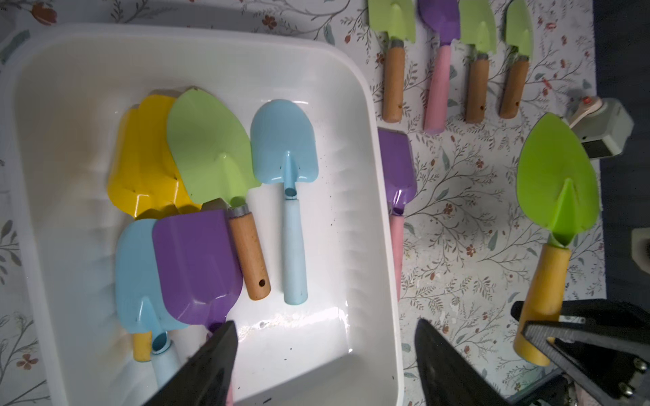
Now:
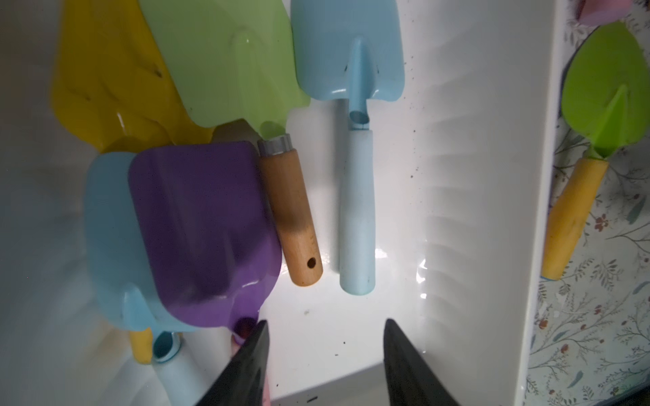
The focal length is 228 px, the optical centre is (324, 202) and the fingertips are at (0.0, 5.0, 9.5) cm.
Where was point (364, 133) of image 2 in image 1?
[293, 201]
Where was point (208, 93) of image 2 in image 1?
[201, 185]
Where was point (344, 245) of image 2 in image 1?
[285, 271]
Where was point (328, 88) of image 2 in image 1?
[270, 177]
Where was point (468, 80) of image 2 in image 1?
[358, 167]
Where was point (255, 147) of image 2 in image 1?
[226, 212]
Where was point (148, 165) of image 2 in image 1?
[163, 225]
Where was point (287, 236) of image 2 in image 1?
[245, 265]
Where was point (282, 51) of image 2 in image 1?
[244, 159]
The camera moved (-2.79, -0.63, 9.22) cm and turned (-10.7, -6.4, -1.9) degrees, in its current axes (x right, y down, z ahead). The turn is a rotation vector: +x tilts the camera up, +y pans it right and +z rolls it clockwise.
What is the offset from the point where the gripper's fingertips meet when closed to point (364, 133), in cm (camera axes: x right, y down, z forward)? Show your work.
In image 1: (293, 201)
Lens distortion: small
Without the rotation = (293, 201) rotated by (10.7, 6.4, 1.9) degrees = (319, 157)
Disparity in x = 319 - 364 = -45 px
Pixels from centre = 319 - 324 = -5 px
Depth = (focal length · move right - pixels from centre · move ahead) / disparity = (228 · (-2.79) - (-5) · 9.22) / (-45) = (-636.12 - (-46.1)) / (-45) = -590.02 / (-45) = 13.1 cm
Right of the camera ≈ 2.3 cm
Down from the camera ≈ -3.7 cm
From the fingertips = (right, down, depth) - fingertips = (2.3, -3.7, 13.1) - (0.0, 5.0, 9.5) = (2.3, -8.7, 3.6) cm
Would closing now pinch that exact spot? no
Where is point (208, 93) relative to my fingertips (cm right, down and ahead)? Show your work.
In image 1: (201, 185)
Lens distortion: small
Without the rotation = (201, 185) rotated by (10.7, 6.4, 1.9) degrees = (230, 139)
Disparity in y = 139 - 93 = 46 px
Pixels from centre = 139 - 202 = -63 px
Depth = (focal length · move down - pixels from centre · move ahead) / disparity = (228 · (-0.63) - (-63) · 9.22) / 46 = (-143.64 - (-580.86)) / 46 = 437.22 / 46 = 9.5 cm
Right of the camera ≈ -4.9 cm
Down from the camera ≈ -4.3 cm
From the fingertips = (right, down, depth) - fingertips = (-4.9, -4.3, 9.5) - (0.0, 5.0, 9.5) = (-4.9, -9.3, 0.0) cm
Would closing now pinch that exact spot? no
